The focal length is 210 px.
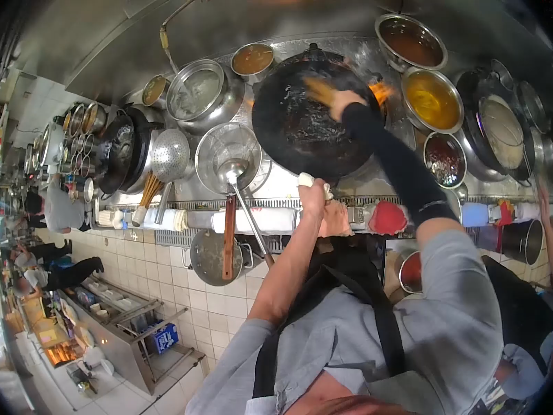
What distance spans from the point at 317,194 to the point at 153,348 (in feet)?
6.266

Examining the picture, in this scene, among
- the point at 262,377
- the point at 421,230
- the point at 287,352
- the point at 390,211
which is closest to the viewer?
the point at 262,377

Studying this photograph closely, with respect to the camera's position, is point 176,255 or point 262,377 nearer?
point 262,377

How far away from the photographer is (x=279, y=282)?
441 millimetres

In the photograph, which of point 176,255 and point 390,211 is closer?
point 390,211

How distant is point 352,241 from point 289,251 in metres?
1.021

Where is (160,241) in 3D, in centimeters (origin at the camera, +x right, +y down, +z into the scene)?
(-111.5, 33.1, 181.2)

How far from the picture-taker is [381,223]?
2.277 ft

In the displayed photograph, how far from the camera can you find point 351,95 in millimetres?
477

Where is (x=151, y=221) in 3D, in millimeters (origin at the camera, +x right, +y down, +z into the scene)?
(-591, 66, 878)

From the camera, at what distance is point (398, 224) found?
695 millimetres

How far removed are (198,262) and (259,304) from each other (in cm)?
77.5

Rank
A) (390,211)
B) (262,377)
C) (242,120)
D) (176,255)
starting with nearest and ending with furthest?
(262,377) → (390,211) → (242,120) → (176,255)

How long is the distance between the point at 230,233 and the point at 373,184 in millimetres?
570

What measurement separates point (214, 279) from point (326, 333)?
911 millimetres

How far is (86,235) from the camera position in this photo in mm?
2126

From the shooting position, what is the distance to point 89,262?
6.893 feet

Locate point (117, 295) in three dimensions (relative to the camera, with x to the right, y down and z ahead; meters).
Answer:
(-1.764, 0.988, 1.729)

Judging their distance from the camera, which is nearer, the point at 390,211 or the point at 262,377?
the point at 262,377

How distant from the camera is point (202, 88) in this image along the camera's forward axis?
2.603 ft

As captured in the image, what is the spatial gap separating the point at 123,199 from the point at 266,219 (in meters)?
0.988

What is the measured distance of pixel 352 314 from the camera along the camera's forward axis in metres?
0.277

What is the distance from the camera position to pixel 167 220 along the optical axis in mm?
841
